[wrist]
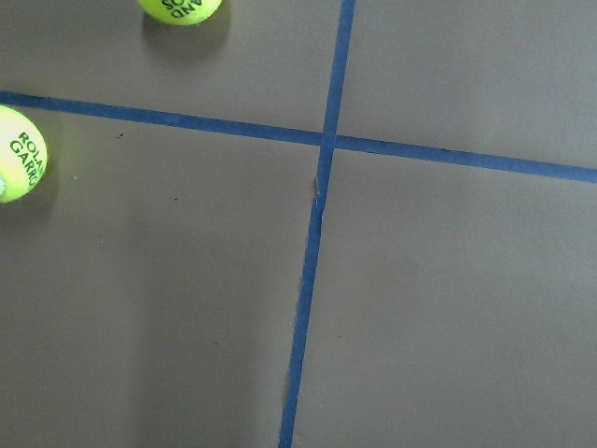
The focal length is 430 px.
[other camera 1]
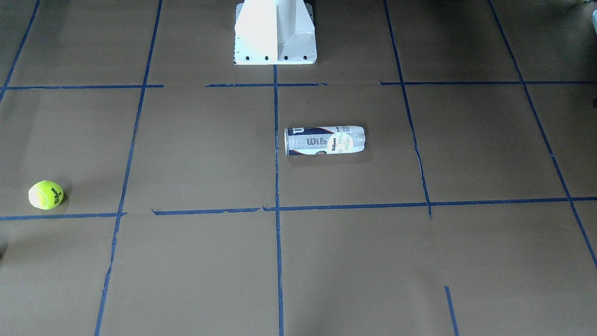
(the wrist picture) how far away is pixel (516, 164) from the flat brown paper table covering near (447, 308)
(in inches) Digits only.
4.7
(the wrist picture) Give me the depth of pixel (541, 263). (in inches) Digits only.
12.7
